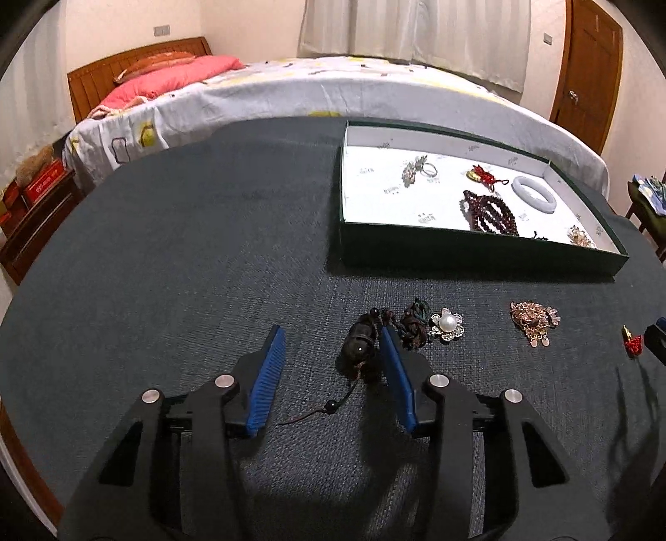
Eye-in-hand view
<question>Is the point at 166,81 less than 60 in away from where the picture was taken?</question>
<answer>Yep</answer>
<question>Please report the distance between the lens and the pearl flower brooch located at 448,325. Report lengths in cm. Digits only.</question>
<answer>13.1</answer>
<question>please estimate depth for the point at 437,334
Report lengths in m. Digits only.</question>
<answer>0.133</answer>
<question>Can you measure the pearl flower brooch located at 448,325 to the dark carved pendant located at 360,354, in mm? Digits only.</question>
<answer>54</answer>
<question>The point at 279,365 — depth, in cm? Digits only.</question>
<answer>10.5</answer>
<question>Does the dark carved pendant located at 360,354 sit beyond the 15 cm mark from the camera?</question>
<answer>Nope</answer>
